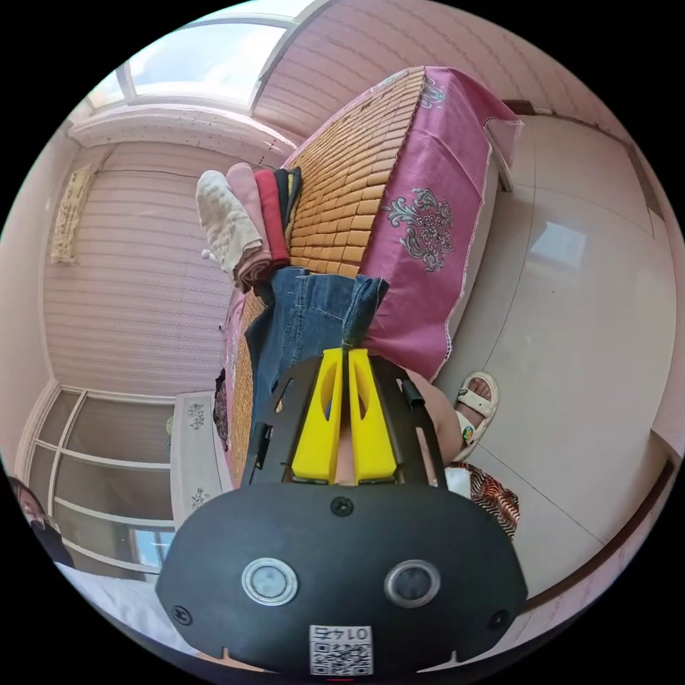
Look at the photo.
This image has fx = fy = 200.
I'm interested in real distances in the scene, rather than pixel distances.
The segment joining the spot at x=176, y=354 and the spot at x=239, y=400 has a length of 60.5 in.
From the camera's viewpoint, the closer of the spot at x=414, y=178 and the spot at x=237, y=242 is the spot at x=414, y=178.
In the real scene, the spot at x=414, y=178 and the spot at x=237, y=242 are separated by 14.6 in, point to point.
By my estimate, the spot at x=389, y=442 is 2.6 in from the camera.
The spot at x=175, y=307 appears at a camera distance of 60.4 in.
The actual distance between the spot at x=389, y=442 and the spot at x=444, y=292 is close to 13.4 in.
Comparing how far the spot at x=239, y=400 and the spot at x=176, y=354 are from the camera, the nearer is the spot at x=239, y=400.
